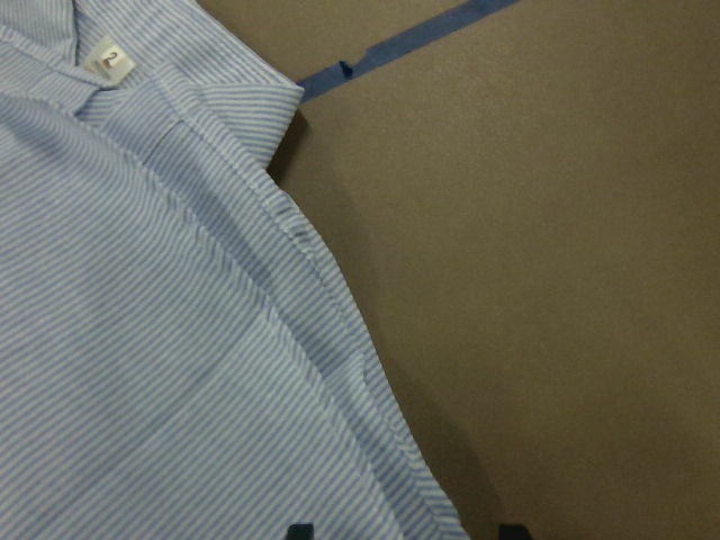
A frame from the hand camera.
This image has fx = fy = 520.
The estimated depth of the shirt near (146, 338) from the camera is 0.167 m.
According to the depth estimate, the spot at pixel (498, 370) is 0.166 m from the camera.
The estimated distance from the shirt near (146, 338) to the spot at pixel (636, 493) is 0.156 m.
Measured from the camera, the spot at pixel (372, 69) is 0.202 m away.
